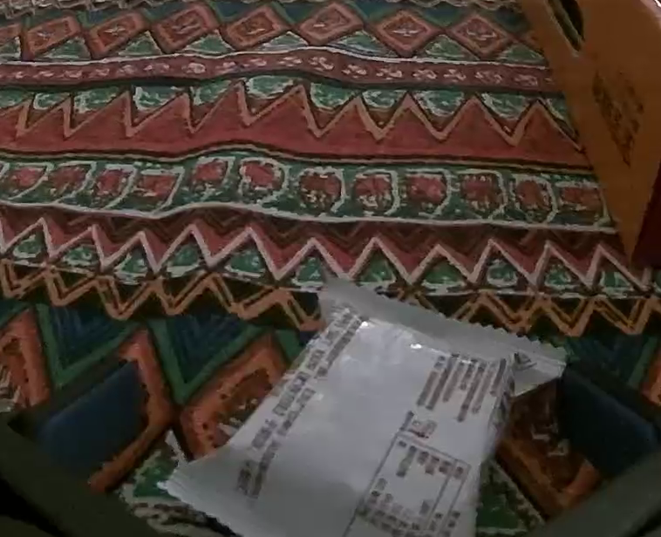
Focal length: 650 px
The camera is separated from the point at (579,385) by 12.5 cm.
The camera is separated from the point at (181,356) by 16.7 cm.
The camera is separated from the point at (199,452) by 14.7 cm.
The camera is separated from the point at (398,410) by 12.7 cm.
